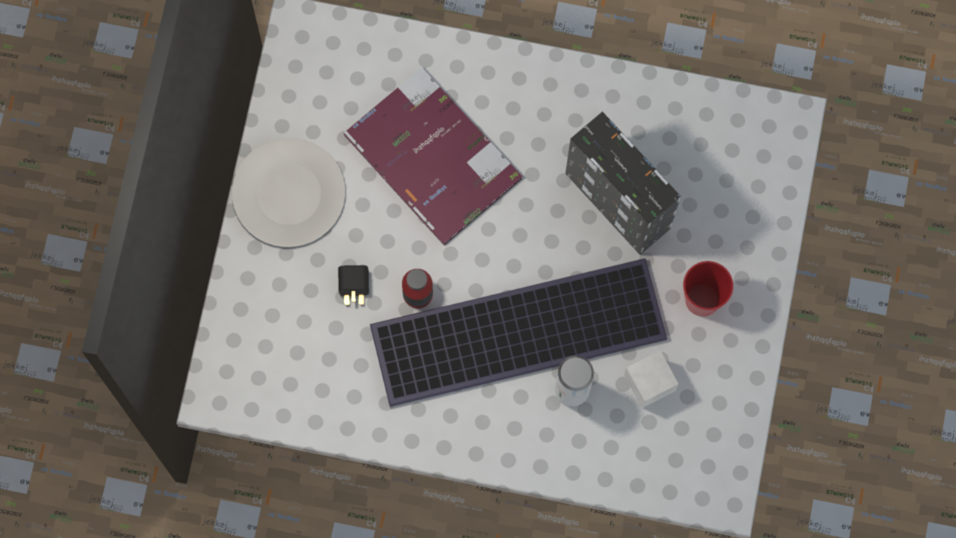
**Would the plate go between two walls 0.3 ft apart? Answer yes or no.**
No.

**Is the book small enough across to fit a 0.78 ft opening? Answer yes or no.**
Yes.

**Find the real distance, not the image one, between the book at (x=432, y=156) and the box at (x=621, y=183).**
Roughly 1 ft.

